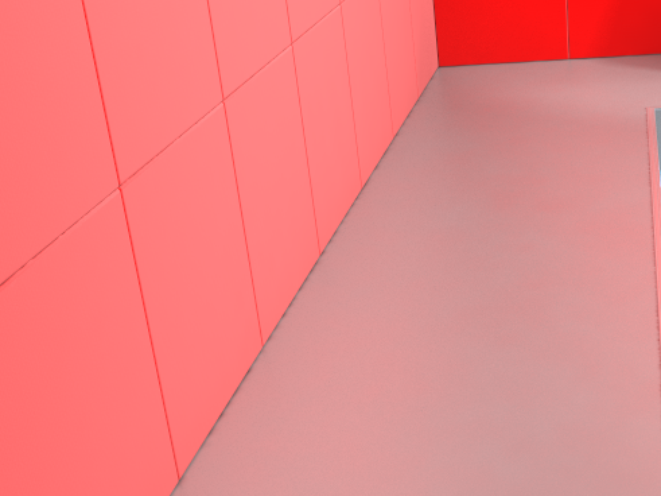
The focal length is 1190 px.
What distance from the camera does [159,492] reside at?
1.86 m

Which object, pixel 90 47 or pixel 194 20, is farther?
pixel 194 20

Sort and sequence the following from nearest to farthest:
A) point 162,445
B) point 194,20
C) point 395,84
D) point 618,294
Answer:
point 162,445 → point 194,20 → point 618,294 → point 395,84

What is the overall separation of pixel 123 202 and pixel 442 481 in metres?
0.64

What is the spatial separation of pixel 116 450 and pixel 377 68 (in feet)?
6.75

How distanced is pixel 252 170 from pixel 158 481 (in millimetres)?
735

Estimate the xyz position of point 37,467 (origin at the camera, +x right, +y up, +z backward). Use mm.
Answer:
(-363, -272, -1492)

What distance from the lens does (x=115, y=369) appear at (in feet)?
5.65

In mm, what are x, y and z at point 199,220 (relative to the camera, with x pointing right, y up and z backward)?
(-223, 46, -2078)

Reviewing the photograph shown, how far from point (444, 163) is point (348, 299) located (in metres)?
0.98

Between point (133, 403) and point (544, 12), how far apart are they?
3.13m

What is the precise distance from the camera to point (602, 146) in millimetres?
3426

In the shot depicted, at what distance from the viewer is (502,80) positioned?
434 cm

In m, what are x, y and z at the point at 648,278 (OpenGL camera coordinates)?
(0.67, -0.06, -2.49)

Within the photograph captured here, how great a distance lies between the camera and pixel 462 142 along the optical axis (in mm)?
3634

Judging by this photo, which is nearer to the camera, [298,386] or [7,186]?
[7,186]

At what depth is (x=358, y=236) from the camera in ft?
9.67

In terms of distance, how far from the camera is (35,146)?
153 centimetres

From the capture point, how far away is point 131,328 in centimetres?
178

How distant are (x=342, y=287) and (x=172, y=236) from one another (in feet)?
2.46

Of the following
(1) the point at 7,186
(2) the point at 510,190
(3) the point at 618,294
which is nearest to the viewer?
(1) the point at 7,186

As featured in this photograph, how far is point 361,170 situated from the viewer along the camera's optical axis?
10.8 feet
